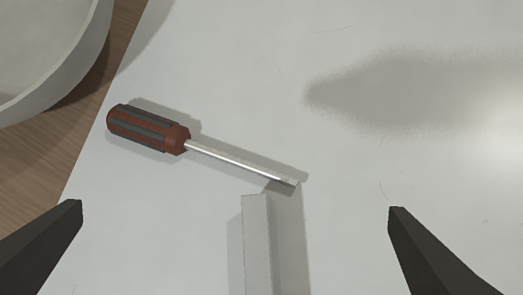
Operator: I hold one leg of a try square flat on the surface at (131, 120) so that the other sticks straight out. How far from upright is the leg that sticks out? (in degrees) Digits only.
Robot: 8
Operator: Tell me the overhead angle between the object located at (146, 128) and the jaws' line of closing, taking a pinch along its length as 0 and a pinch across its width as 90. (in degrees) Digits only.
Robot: 20
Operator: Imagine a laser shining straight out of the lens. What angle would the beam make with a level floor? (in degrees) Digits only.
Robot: 73
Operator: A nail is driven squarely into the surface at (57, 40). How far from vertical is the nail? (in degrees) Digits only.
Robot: 0
